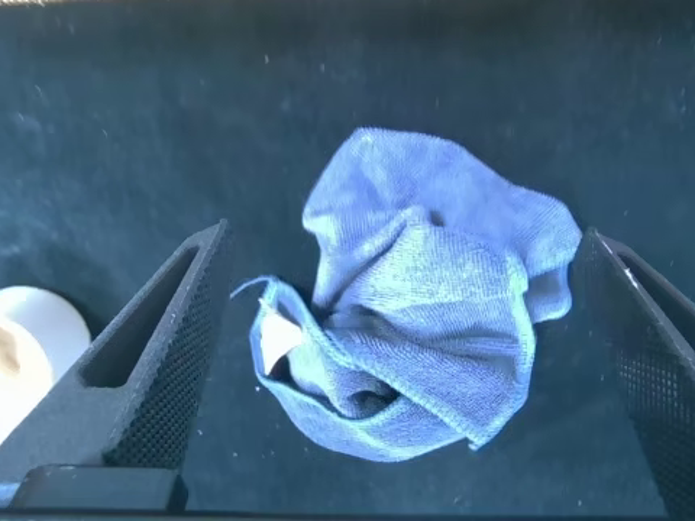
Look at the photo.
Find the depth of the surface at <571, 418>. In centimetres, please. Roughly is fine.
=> 24 centimetres.
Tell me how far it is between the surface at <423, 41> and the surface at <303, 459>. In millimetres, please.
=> Around 213 millimetres, point to point.
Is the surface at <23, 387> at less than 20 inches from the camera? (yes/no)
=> Yes.
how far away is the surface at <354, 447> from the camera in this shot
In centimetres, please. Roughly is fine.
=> Depth: 22 centimetres.
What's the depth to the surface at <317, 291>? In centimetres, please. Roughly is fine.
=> Roughly 20 centimetres from the viewpoint.
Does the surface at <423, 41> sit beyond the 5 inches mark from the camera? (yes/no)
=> Yes.
